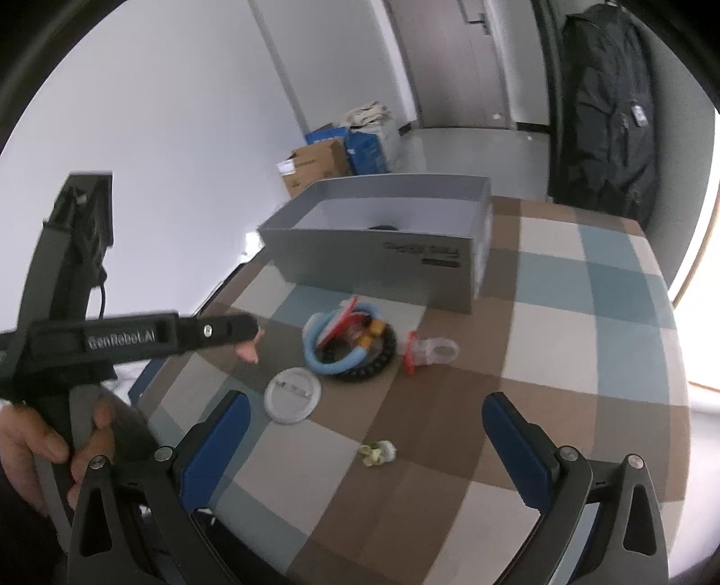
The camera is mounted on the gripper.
farther item, the open grey box at (378, 252) vs the small pale green trinket at (377, 453): The open grey box.
measured depth of the surface at (291, 429): 16 cm.
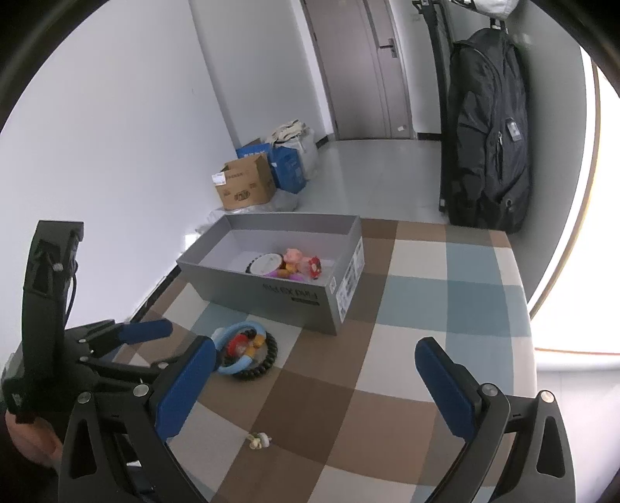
farther item, the surface at (305, 84) vs the black bag at (492, 136): The surface at (305, 84).
measured depth of the door at (364, 70): 165 cm.
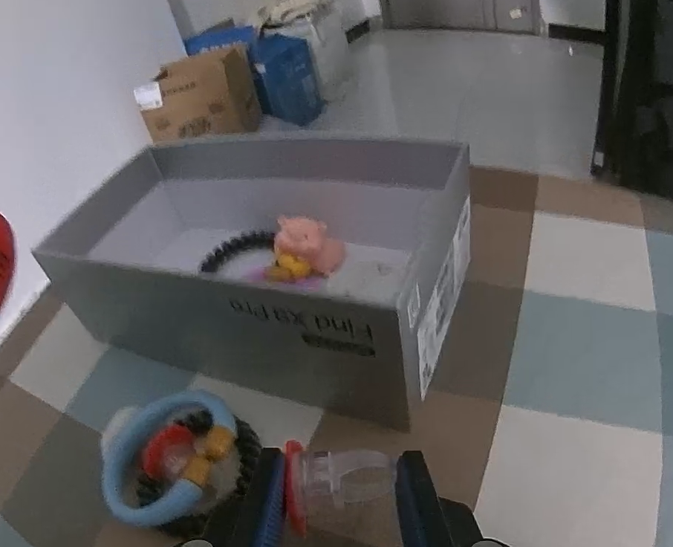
farther item, the surface at (326, 9) vs the checked counter at (592, 423): The surface at (326, 9).
measured depth of the surface at (271, 51): 120 cm.
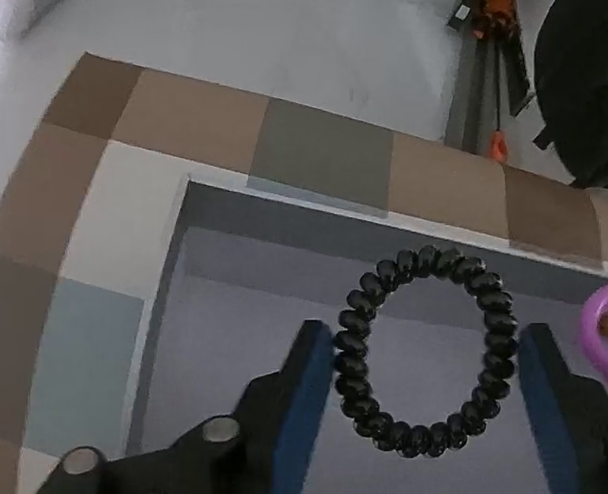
farther item, the surface at (318, 224) vs the checked cloth at (28, 278): The checked cloth at (28, 278).
measured depth of the surface at (490, 2): 92 cm.
